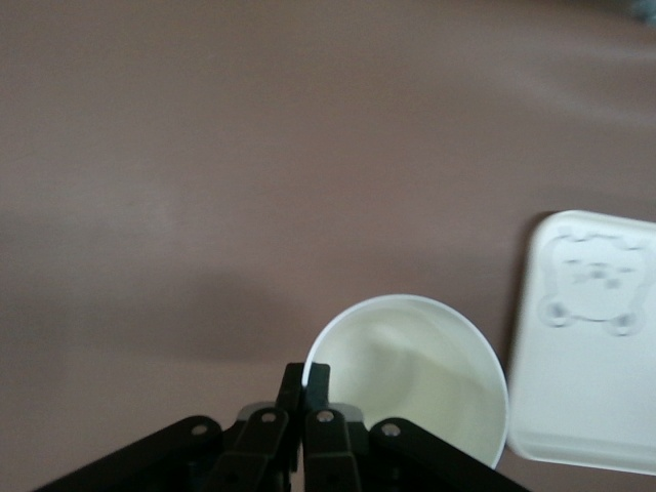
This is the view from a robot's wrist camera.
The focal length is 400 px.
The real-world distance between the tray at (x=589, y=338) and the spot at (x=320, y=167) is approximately 28.5 cm.
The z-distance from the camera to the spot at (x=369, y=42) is 34.2 cm.
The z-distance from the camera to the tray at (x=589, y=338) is 35.3 cm.
